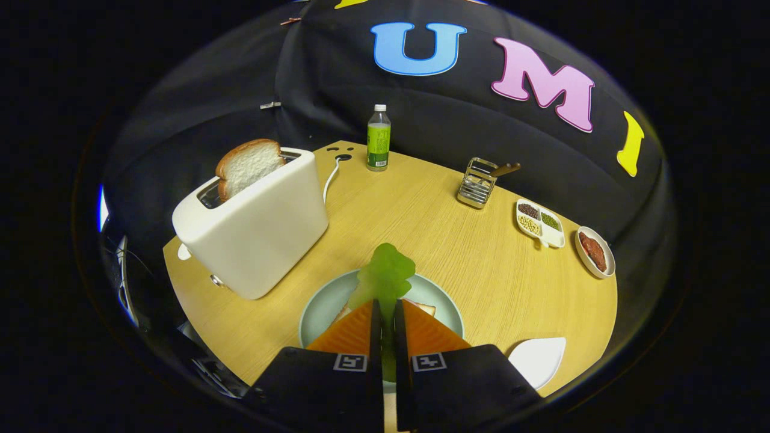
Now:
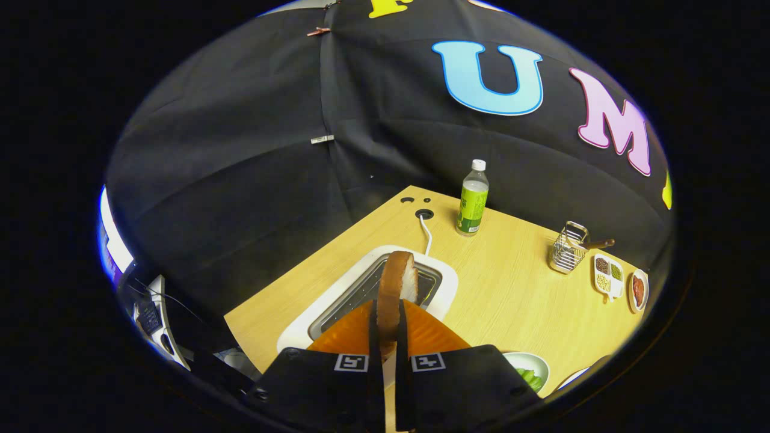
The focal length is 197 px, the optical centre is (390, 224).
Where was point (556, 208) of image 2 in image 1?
[475, 156]
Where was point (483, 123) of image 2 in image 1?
[402, 84]
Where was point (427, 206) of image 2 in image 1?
[348, 152]
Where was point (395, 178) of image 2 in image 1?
[330, 136]
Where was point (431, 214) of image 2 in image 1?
[348, 157]
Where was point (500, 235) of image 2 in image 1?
[409, 173]
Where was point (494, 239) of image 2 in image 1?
[402, 175]
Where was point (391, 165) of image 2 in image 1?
[327, 125]
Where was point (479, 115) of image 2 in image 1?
[398, 77]
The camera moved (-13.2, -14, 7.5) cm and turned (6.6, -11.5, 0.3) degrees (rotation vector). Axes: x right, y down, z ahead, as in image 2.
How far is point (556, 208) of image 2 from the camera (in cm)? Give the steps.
Match in image 1: (475, 156)
Lens distortion: too large to triangulate
Estimated depth ≈ 45.7 cm
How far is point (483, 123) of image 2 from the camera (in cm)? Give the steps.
Match in image 1: (402, 84)
Lens distortion: too large to triangulate
Estimated depth ≈ 45.9 cm
